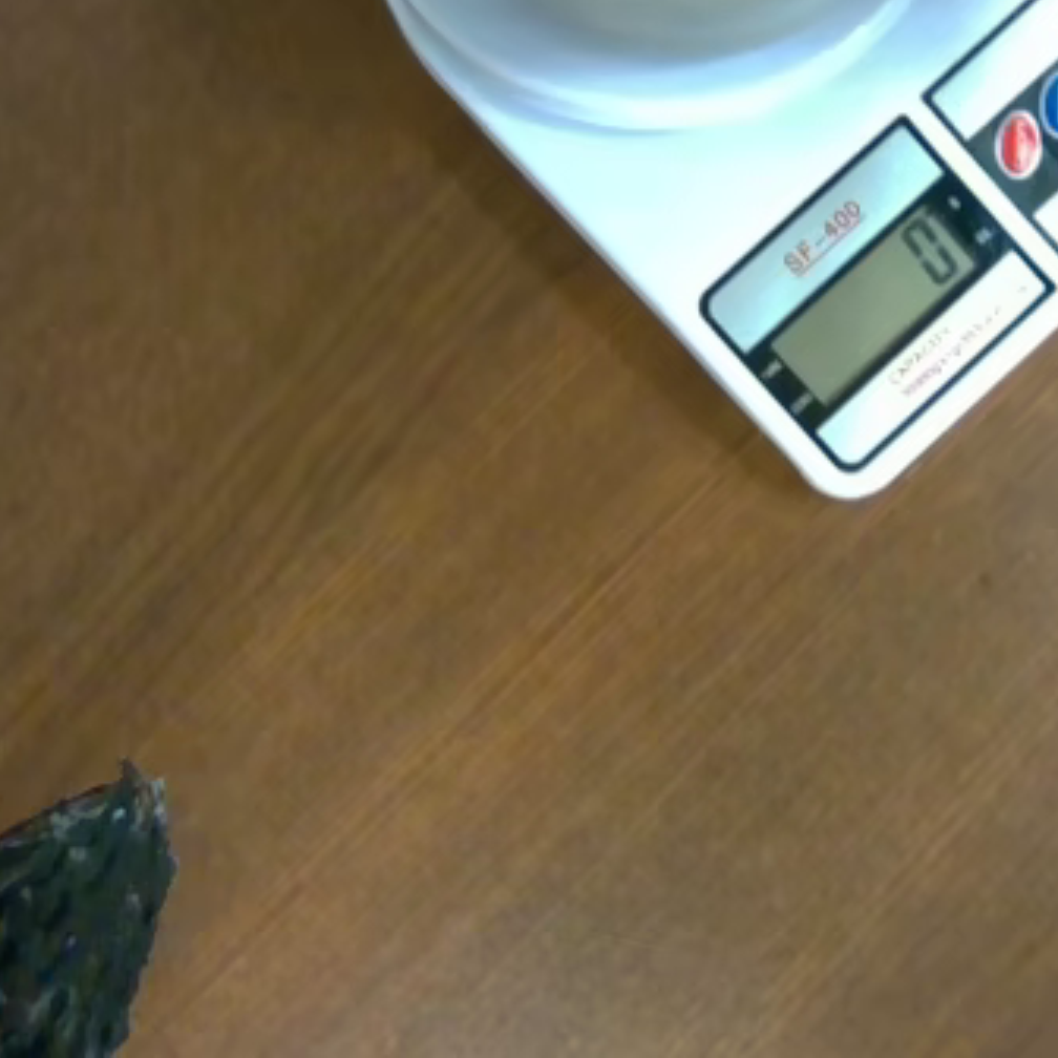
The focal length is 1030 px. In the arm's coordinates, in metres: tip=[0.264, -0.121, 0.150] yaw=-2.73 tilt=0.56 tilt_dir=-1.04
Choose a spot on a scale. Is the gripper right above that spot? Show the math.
Scale: at (864, 193)
Going straight down, the gripper lands at: (702, 693)
Error right in the image ≈ 0.039 m
Error up in the image ≈ 0.120 m
Image right, in the arm's axes = (cos(yaw), sin(yaw)) = (cos(-2.73), sin(-2.73)) = (-0.916, -0.400)
Image up, in the arm's axes = (-sin(yaw), cos(yaw)) = (0.400, -0.916)
Move = error right · image right + error up · image up = 0.039 · (-0.916, -0.400) + 0.120 · (0.400, -0.916) = (0.012, -0.126) m
New position = tip + move = (0.264, -0.121) + (0.012, -0.126) = (0.276, -0.247) m
Length of the move = √(0.012² + (-0.126)²) = 0.127 m
Lined up (within 0.02 m)? 0.127 ≥ 0.02, so no
